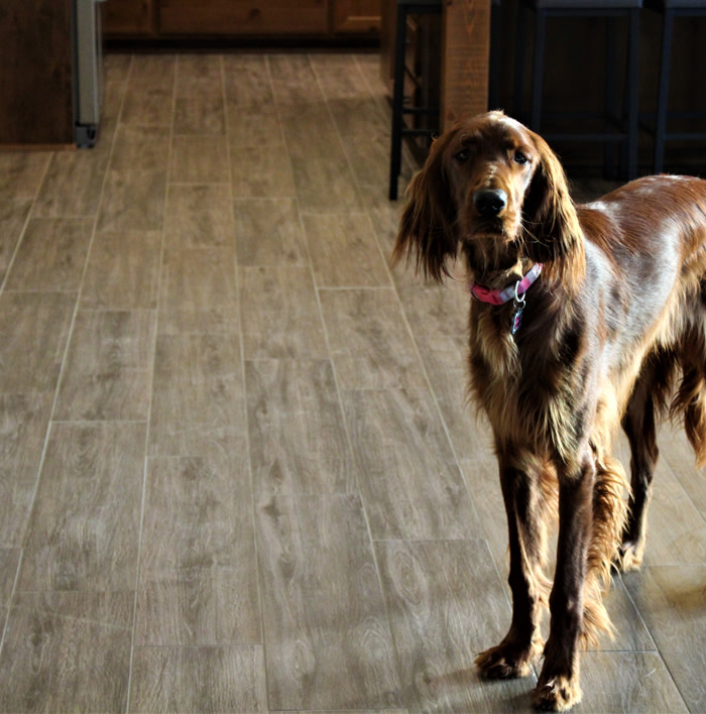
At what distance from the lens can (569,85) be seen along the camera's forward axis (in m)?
4.54

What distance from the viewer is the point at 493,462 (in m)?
2.44

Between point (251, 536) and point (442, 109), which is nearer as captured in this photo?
point (251, 536)

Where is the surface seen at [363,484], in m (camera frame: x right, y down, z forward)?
(0.02, 0.27, 2.35)

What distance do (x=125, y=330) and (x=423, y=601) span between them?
4.58ft

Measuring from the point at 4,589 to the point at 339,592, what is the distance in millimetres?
608

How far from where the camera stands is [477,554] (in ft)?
6.96

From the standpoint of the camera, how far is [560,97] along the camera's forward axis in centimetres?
457

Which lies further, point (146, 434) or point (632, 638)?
point (146, 434)

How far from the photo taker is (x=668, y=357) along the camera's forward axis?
203 cm

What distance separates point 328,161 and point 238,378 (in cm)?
199

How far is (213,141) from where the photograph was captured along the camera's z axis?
4.83 metres

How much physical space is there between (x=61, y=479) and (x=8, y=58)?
2.75 m

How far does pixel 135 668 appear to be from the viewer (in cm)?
181

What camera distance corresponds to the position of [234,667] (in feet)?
5.97

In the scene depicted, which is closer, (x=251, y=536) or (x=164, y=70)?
(x=251, y=536)

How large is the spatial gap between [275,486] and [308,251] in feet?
4.71

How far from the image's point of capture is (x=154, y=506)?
7.41 ft

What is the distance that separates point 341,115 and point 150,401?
2967 mm

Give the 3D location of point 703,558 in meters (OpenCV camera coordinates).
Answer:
(0.68, 0.39, 2.12)

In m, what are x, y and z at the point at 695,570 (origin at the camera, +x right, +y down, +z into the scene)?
(0.65, 0.41, 2.09)

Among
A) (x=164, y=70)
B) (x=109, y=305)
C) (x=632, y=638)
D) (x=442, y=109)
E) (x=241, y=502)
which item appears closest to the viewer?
(x=632, y=638)

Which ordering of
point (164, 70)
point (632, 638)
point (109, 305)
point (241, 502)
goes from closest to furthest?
point (632, 638), point (241, 502), point (109, 305), point (164, 70)
